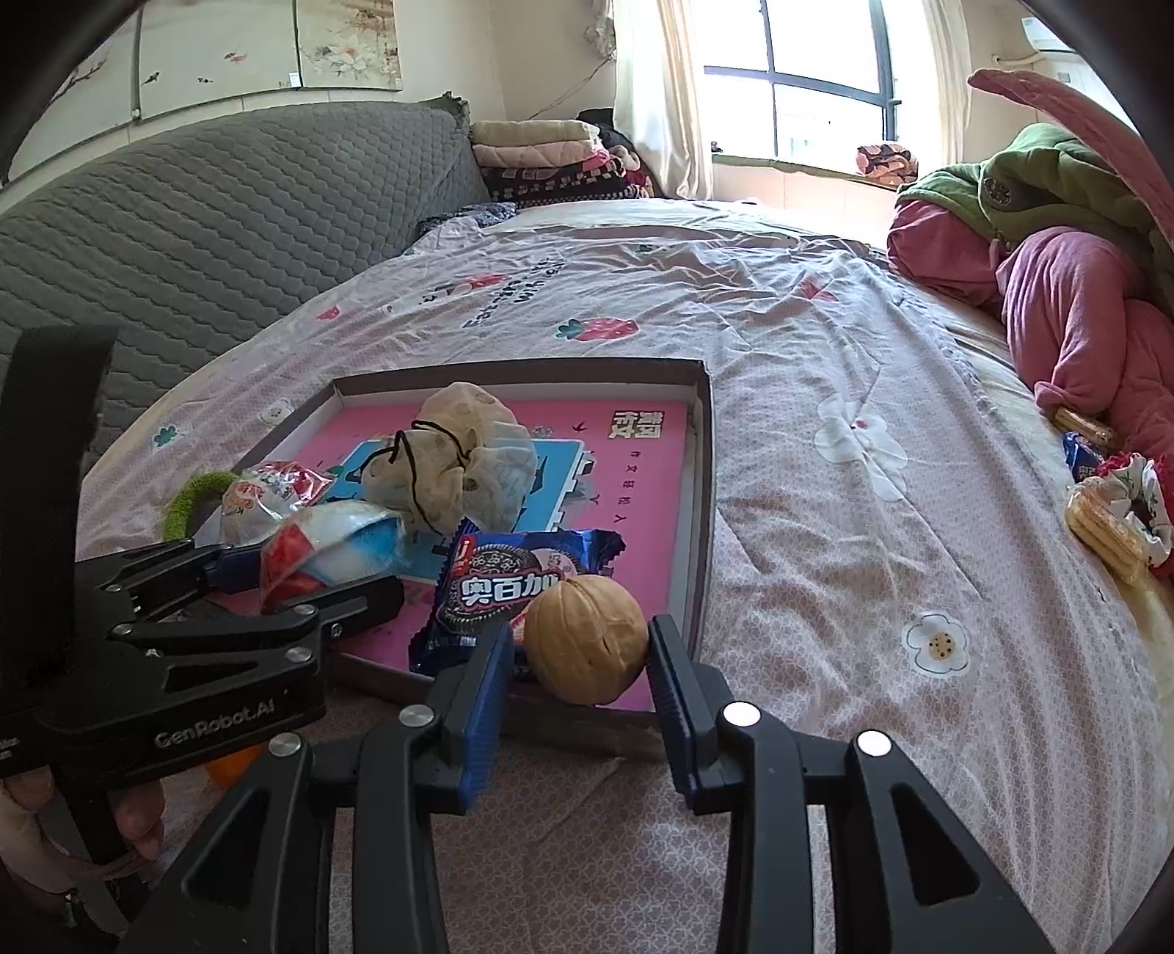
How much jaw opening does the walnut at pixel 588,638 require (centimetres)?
Roughly 3.2 cm
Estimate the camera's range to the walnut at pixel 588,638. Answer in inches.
Roughly 4.0 in
